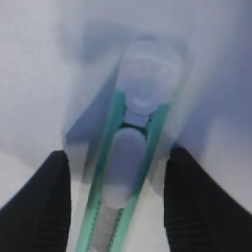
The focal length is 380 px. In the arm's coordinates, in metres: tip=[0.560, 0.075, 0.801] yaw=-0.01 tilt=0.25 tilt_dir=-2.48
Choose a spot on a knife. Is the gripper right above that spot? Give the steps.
Knife: pixel (130, 142)
Where the gripper would land: (115, 161)
Gap right in the picture: about 0.006 m
Gap up in the picture: about 0.016 m
Picture right, in the arm's axes = (cos(yaw), sin(yaw)) = (cos(-0.01), sin(-0.01)) = (1.000, -0.010)
Picture up, in the arm's axes = (-sin(yaw), cos(yaw)) = (0.010, 1.000)
Move = gap right * picture right + gap up * picture up = 0.006 * (1.000, -0.010) + 0.016 * (0.010, 1.000) = (0.006, 0.016) m
New position = tip + move = (0.560, 0.075) + (0.006, 0.016) = (0.566, 0.091) m
Distance to move = sqrt(0.006^2 + 0.016^2) = 0.017 m
Lined up (within 0.02 m)? 0.017 < 0.02, so yes
